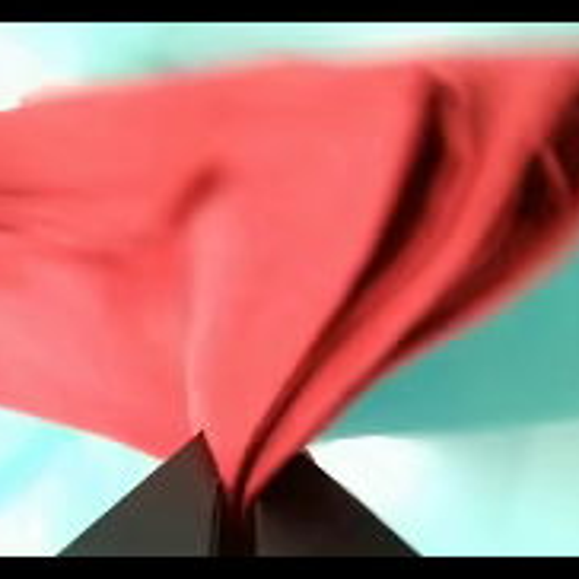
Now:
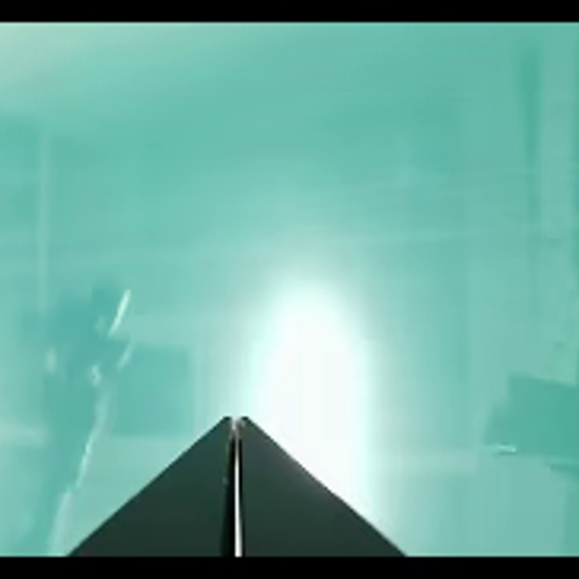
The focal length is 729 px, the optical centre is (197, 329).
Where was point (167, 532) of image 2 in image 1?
on the gripper
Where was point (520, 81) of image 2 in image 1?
out of view
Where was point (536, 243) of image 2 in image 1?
out of view
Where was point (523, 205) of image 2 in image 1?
out of view
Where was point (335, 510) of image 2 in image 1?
on the gripper
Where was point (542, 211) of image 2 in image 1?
out of view
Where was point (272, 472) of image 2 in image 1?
on the gripper
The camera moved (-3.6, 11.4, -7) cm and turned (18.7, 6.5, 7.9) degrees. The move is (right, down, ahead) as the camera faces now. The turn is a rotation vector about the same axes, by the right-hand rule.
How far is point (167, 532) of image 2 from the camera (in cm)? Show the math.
In image 1: it moves with the camera, so can't triangulate
Depth by eye ~ 11.1 cm
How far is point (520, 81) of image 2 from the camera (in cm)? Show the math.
In image 1: out of view, so can't triangulate
Depth by eye ~ 35.7 cm
